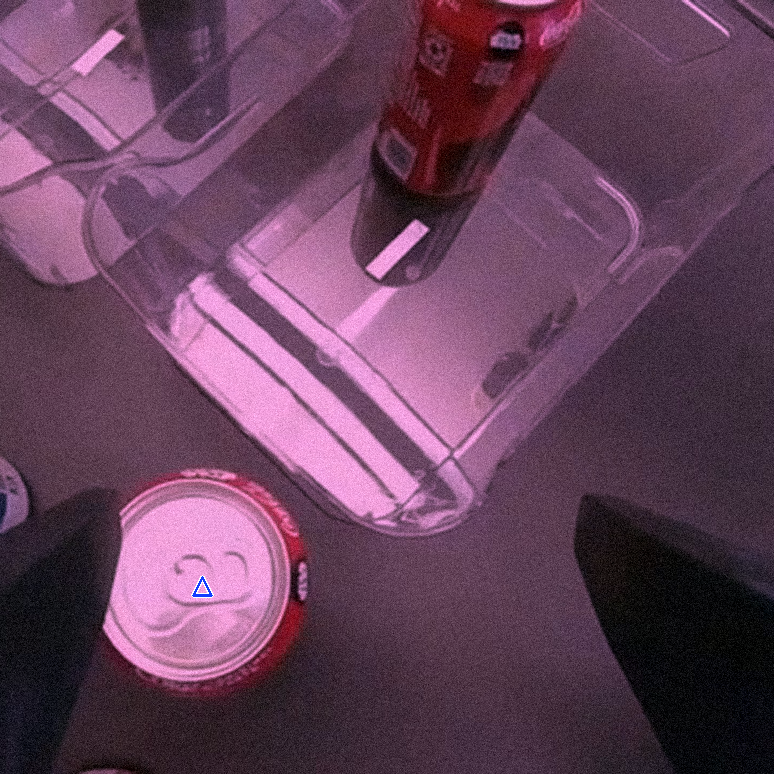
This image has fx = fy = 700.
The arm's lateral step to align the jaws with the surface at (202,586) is thirty-three millimetres left.
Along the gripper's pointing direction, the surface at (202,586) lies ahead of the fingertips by sixty-five millimetres.
